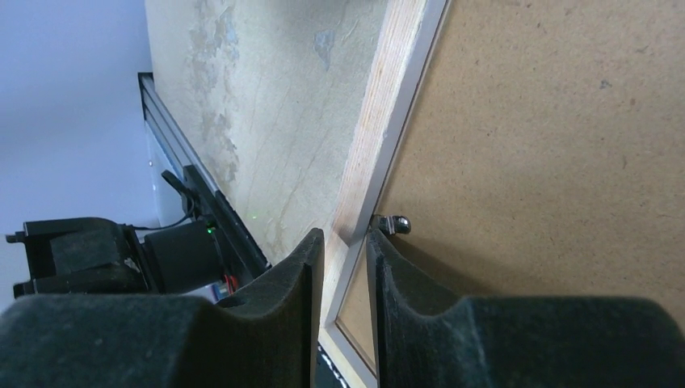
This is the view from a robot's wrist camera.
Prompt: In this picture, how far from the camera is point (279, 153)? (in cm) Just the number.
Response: 22.1

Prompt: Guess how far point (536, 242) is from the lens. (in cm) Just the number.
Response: 9.9

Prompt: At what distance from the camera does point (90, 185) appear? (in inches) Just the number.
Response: 20.6

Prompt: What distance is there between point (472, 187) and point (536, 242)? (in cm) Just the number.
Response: 2.5

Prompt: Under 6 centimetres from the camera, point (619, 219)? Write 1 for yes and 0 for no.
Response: 0

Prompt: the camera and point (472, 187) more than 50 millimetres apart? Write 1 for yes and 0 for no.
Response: 1

